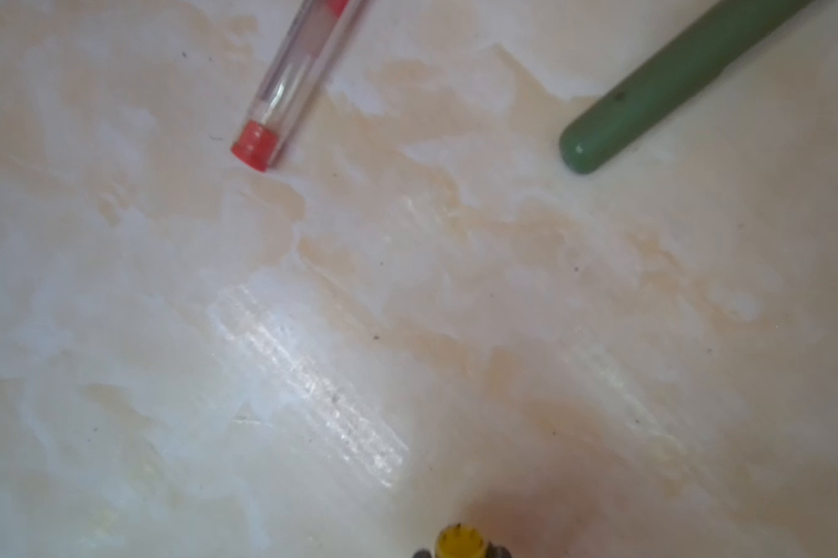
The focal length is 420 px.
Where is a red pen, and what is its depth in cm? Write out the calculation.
Pixel: (319, 28)
Opposite edges: (278, 49), (323, 72)
Apparent size = sqrt((323 - 278)**2 + (72 - 49)**2) = 51 px
True size ~ 1.1 cm
Distance = focal length * true size / apparent size = 420 * 1.1 / 51 = 9.1 cm
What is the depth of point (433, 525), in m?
0.11
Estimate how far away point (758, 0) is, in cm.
8.0
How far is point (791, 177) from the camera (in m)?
0.09
